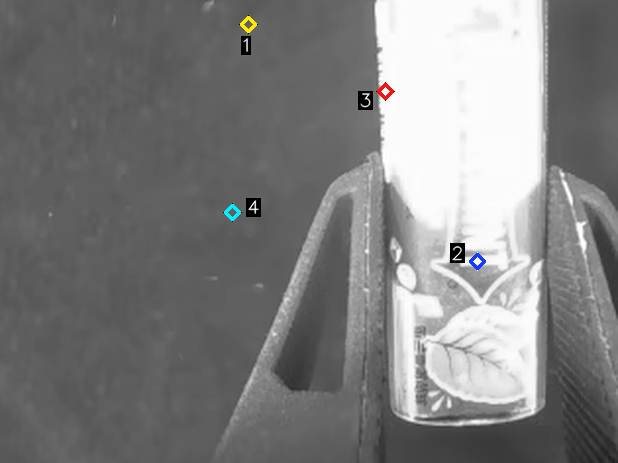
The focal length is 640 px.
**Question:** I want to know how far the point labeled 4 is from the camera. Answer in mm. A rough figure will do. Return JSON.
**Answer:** {"answer_mm": 140}

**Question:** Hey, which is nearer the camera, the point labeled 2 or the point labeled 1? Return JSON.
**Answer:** {"answer": "point labeled 2"}

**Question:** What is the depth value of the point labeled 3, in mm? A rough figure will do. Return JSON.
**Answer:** {"answer_mm": 109}

